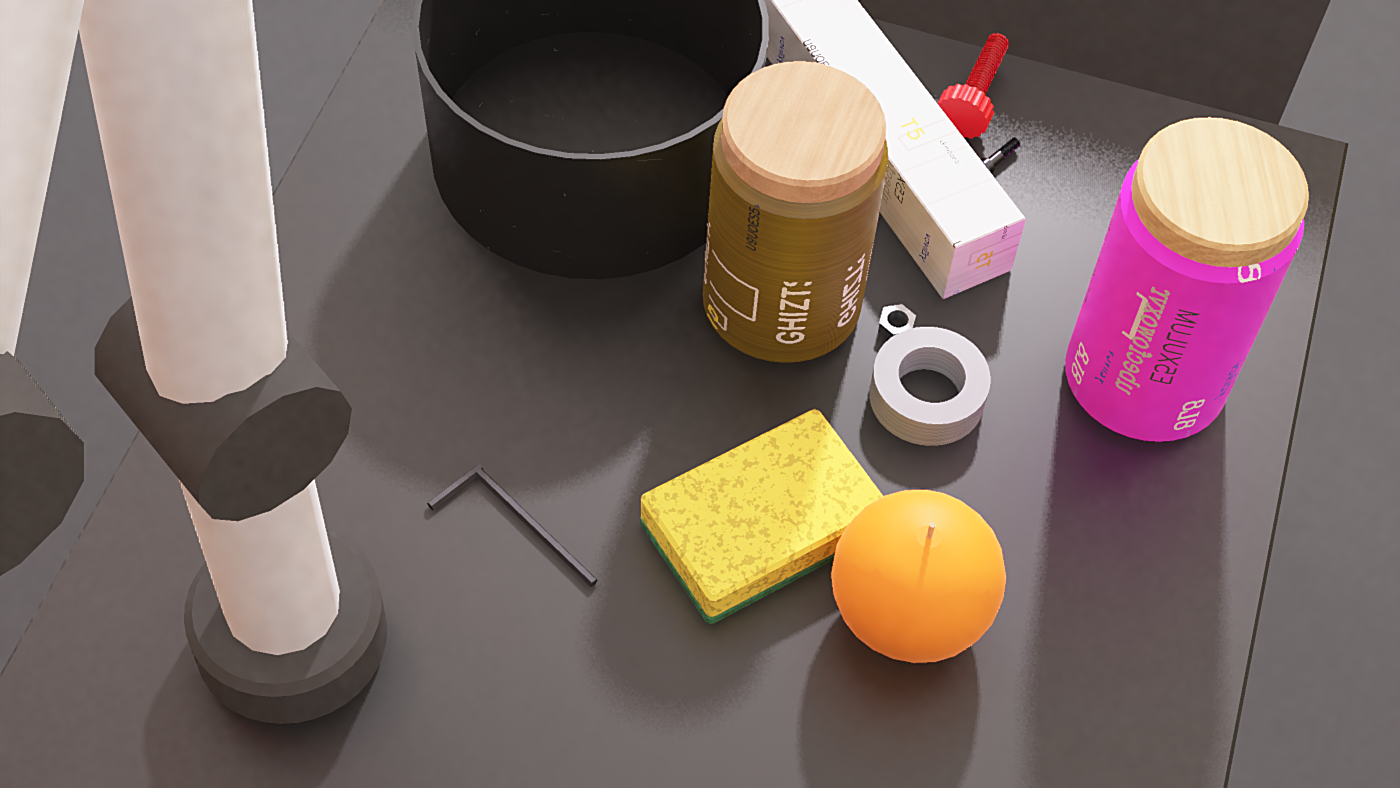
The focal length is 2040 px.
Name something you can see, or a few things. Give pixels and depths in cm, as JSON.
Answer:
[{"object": "jar", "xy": [793, 210], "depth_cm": 88.5}, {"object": "sponge", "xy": [757, 515], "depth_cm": 90.9}]

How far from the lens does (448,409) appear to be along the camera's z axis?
3.158ft

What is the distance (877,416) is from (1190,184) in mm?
191

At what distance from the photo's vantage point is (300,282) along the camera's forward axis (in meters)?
0.999

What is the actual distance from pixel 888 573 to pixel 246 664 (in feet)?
0.885

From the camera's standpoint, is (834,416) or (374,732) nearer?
(374,732)

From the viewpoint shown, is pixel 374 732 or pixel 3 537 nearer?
pixel 3 537

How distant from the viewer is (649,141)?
105.3cm

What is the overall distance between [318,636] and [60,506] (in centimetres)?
36.7

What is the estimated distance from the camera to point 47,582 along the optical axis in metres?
1.778

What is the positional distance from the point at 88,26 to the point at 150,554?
400 millimetres

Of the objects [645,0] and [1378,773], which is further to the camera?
[1378,773]

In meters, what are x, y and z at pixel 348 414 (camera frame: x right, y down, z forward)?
(-0.125, 0.007, 0.728)

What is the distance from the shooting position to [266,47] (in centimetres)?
212.9

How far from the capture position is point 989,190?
39.15 inches

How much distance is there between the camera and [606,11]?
1.080m

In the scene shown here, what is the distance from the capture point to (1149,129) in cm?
107.7

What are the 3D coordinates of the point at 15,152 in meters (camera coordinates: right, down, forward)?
(-0.154, -0.054, 0.460)
